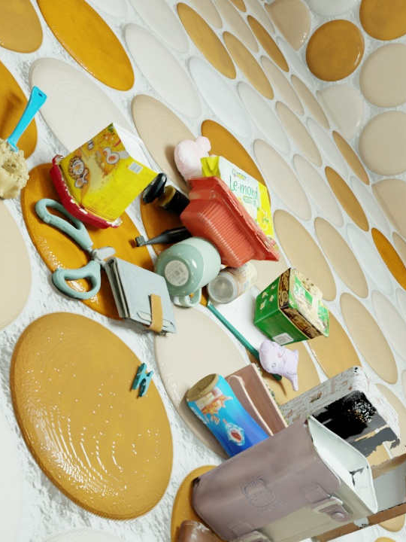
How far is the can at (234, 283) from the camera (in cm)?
124.5
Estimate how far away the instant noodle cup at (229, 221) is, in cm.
119.7
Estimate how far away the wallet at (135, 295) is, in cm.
101.5
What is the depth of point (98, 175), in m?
0.96
